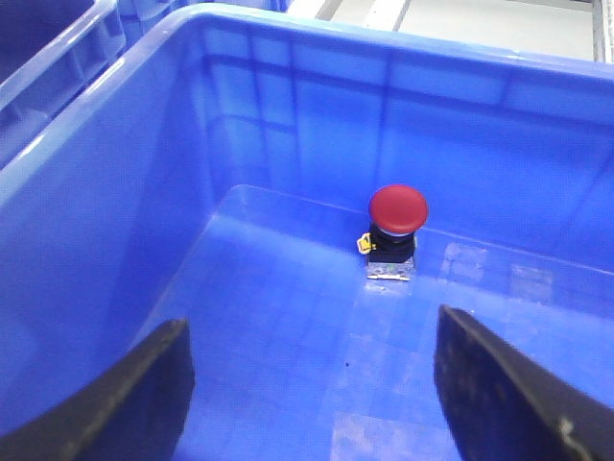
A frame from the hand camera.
Measure how far the dark red domed button is from the gripper's fingertips. Report lengths in m. Return JSON.

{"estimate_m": 0.206}

